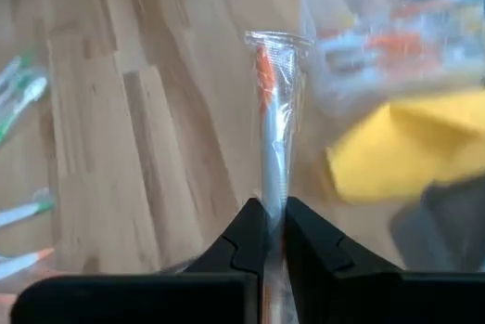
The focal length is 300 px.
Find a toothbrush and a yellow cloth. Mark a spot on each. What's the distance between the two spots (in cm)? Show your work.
Toothbrush: at (6, 217), depth: about 30.0 cm
Yellow cloth: at (424, 141), depth: about 32.0 cm
Gap across the image: about 44.1 cm
Depth gap = 32.0 - 30.0 = 2.0 cm
Total distance = sqrt(gap across the image^2 + depth gap^2) = sqrt(44.1^2 + 2.0^2) = 44.1 cm
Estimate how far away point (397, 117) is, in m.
0.311
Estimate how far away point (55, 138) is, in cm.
33.8
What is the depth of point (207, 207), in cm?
30.5
